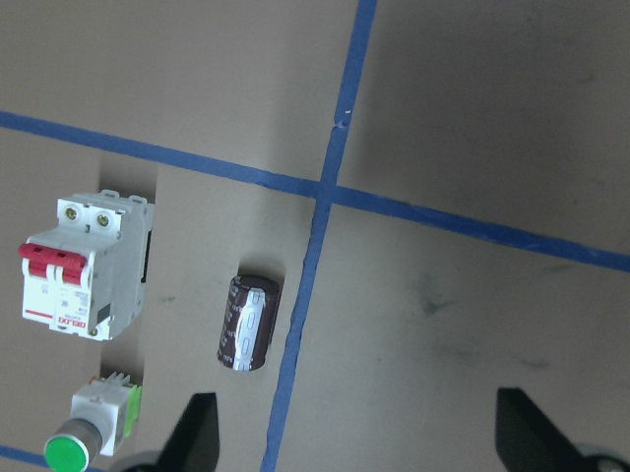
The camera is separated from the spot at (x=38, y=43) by 0.270 meters.
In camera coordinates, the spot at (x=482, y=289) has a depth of 0.281 meters.
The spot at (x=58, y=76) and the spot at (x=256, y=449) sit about 0.274 meters from each other.
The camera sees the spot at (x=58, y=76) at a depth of 0.273 meters.
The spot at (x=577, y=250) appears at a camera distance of 0.272 meters.
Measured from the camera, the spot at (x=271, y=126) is 0.270 meters away.
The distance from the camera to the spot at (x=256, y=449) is 0.316 meters.
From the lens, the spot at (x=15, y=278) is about 0.303 meters away.
